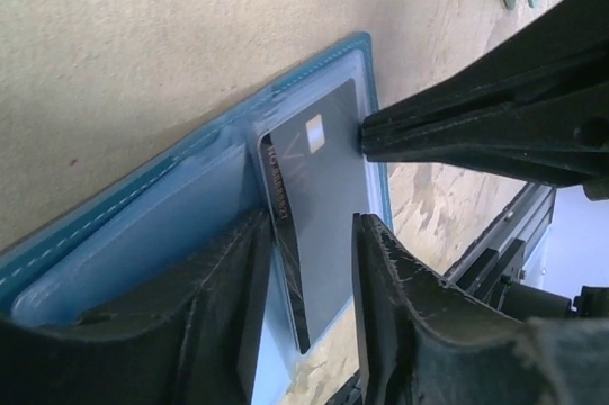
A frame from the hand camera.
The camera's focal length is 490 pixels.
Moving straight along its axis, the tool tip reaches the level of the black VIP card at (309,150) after 1 in.
